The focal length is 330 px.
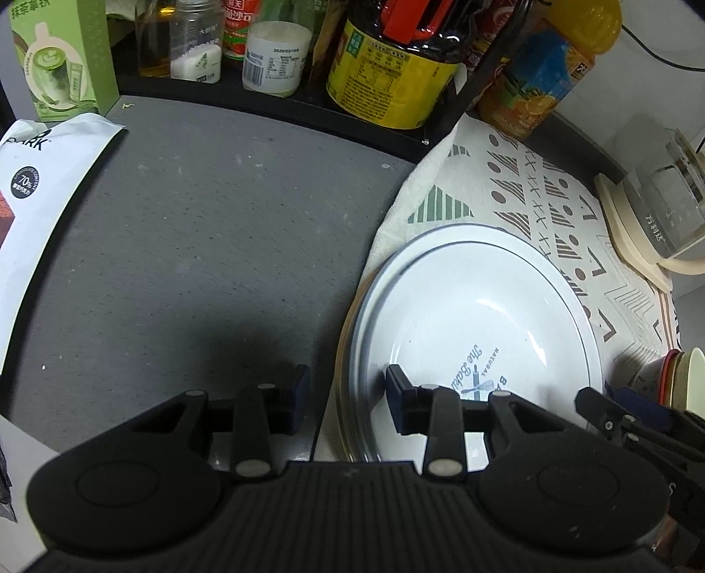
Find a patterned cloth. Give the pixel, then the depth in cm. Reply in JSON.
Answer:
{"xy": [525, 176], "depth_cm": 33.3}

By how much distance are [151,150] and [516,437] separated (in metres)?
0.292

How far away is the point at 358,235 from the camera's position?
0.772ft

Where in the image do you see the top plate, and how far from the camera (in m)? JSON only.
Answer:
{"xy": [480, 321], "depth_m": 0.202}

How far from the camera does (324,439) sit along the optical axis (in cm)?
17.5

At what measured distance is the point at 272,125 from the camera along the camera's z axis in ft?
0.832

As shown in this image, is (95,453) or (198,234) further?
(198,234)

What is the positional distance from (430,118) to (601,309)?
11.00 inches

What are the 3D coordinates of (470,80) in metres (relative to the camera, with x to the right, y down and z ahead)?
(0.090, -0.158, 0.193)

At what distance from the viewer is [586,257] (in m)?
0.318

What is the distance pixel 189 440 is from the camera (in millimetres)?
67

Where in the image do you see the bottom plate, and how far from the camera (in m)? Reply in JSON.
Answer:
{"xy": [445, 236], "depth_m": 0.192}

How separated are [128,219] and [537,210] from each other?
387 mm

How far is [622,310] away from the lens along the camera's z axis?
12.21 inches

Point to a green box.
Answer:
(61, 58)

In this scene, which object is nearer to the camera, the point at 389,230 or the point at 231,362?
the point at 231,362

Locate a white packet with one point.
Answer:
[38, 185]

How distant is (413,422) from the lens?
0.351 feet

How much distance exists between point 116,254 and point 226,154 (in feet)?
0.376

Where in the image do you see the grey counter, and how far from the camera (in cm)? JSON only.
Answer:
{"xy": [197, 246], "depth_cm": 19.9}

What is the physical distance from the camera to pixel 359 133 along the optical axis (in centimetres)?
25.9

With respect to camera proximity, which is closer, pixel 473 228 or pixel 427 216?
pixel 473 228

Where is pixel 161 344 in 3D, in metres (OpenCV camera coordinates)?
(-0.112, 0.030, 0.171)
